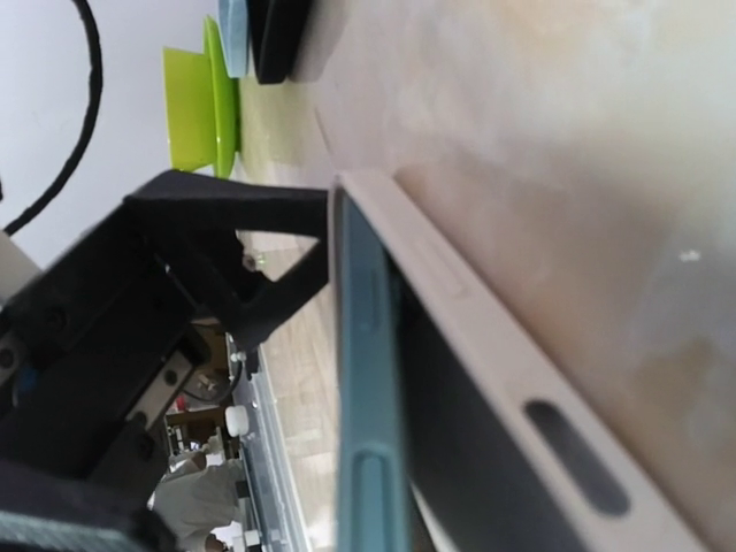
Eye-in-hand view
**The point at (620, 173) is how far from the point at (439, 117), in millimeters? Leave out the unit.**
51

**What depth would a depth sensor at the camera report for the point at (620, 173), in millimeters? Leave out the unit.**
66

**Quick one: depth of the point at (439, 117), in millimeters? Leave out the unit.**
111

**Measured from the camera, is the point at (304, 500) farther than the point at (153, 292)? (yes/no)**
yes

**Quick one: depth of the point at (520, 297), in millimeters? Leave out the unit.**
92

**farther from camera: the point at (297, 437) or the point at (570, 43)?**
point at (297, 437)

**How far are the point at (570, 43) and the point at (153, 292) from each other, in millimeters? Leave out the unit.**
157

